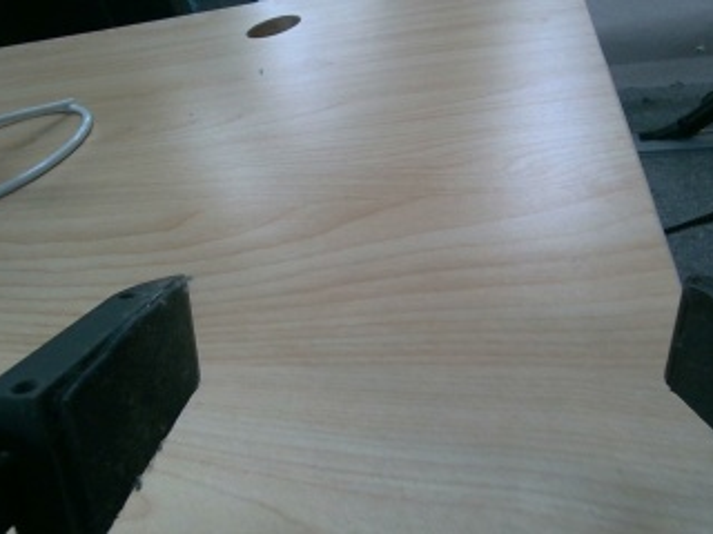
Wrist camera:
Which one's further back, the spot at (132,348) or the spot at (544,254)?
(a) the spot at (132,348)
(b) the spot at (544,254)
(b) the spot at (544,254)
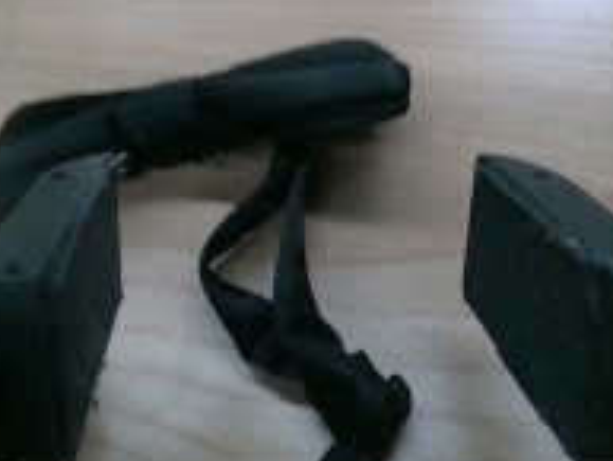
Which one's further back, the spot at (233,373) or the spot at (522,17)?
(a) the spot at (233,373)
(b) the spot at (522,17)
(b) the spot at (522,17)
